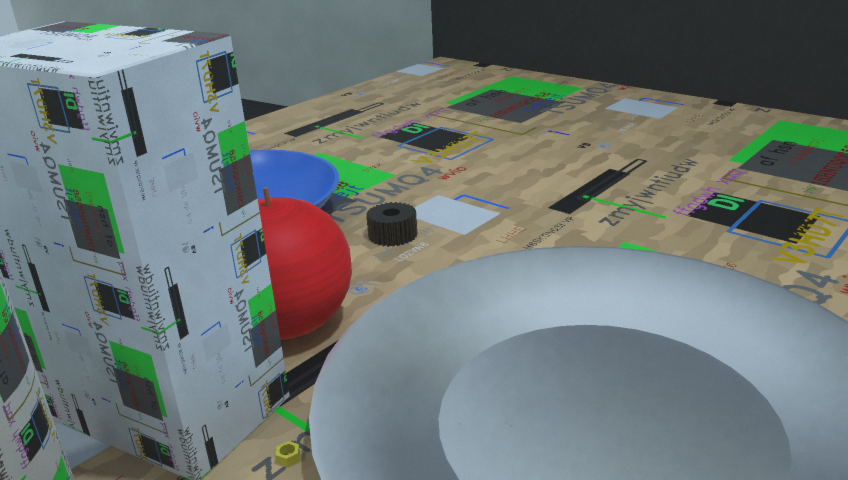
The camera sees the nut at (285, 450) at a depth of 332 mm.
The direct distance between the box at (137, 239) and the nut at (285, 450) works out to 121 mm.
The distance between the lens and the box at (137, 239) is 266 mm.
